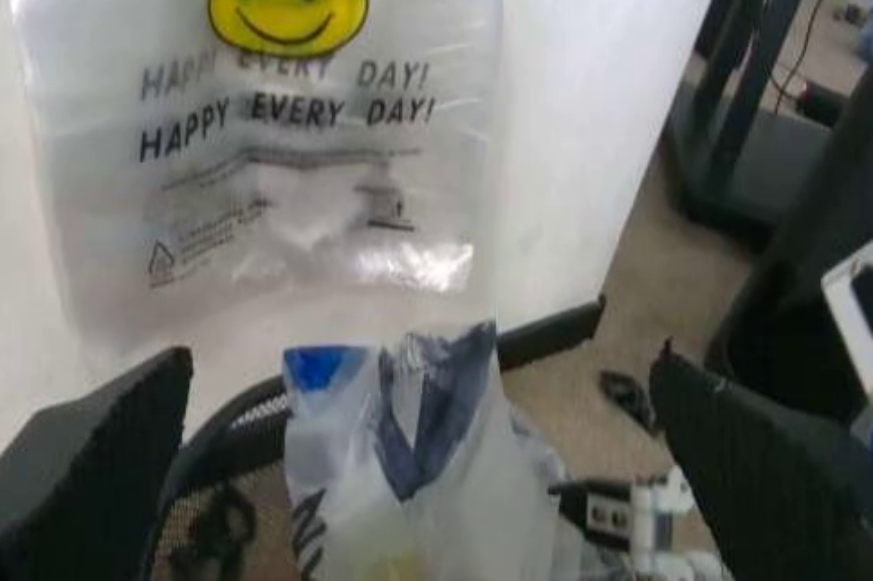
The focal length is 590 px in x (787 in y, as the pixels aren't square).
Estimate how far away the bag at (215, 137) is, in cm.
39.3
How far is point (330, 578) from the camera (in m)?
0.25
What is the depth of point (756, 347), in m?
0.76
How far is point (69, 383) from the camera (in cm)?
45.9
